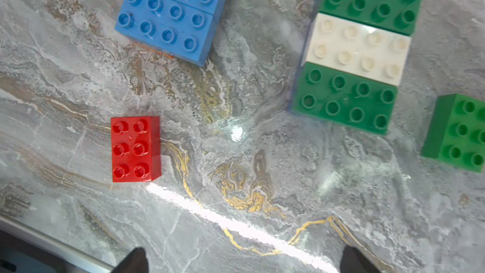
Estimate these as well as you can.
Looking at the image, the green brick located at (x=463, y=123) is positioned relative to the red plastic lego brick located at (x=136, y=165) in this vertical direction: up.
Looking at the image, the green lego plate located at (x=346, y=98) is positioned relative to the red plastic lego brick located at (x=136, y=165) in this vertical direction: up.
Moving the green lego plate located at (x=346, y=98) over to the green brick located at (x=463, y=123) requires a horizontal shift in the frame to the right.
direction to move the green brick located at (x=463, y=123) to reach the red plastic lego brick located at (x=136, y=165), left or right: left
